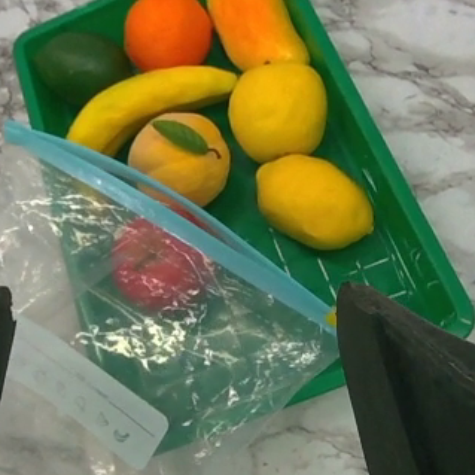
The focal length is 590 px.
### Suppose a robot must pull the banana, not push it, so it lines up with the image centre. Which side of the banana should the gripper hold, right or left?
right

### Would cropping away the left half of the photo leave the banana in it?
no

